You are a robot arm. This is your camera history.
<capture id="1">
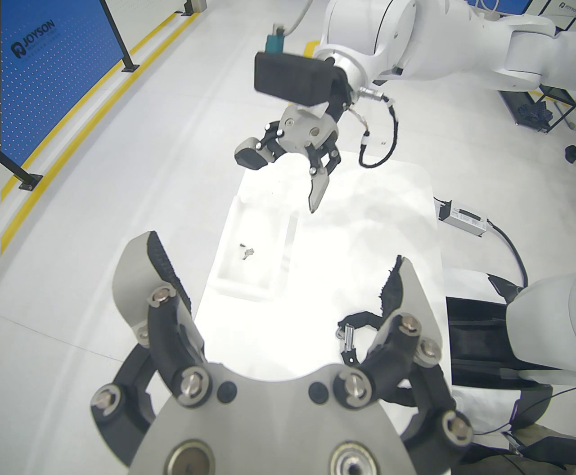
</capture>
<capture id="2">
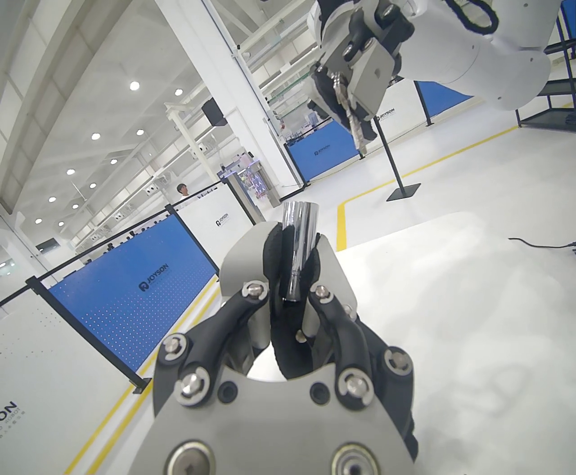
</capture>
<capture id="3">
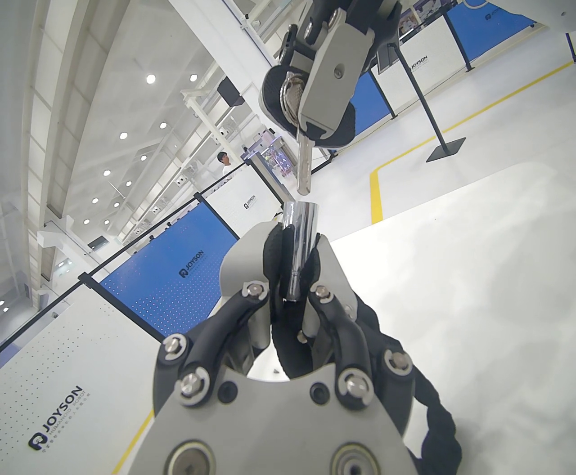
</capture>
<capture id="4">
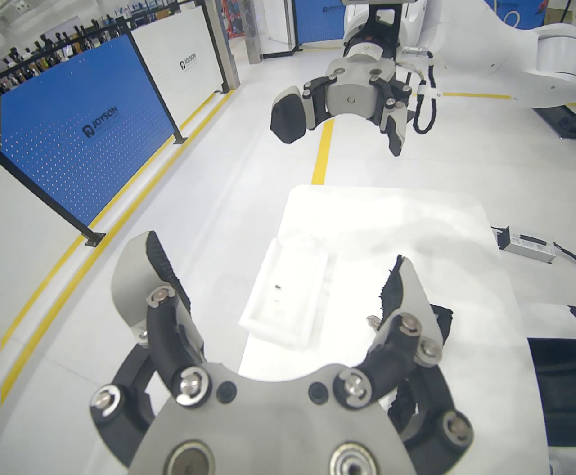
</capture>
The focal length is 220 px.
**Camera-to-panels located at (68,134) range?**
1491mm

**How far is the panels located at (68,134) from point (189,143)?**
1249mm

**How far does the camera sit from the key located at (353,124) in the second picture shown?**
123mm

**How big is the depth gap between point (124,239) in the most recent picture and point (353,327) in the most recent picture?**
1226mm

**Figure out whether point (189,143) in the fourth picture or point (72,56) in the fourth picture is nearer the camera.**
point (72,56) in the fourth picture

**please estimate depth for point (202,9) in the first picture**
2754mm

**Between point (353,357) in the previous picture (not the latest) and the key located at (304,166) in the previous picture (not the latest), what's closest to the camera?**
point (353,357) in the previous picture (not the latest)

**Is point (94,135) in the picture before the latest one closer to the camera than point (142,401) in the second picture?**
no

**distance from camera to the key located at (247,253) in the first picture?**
555mm

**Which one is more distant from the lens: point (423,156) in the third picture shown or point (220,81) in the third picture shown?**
point (220,81) in the third picture shown

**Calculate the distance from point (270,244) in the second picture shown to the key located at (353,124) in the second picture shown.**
88mm

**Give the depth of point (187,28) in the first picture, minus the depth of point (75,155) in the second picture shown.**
-2489mm

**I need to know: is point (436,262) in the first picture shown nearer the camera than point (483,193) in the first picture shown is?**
yes

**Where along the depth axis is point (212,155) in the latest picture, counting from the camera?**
2294mm

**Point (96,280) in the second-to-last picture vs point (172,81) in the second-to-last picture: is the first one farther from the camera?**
no

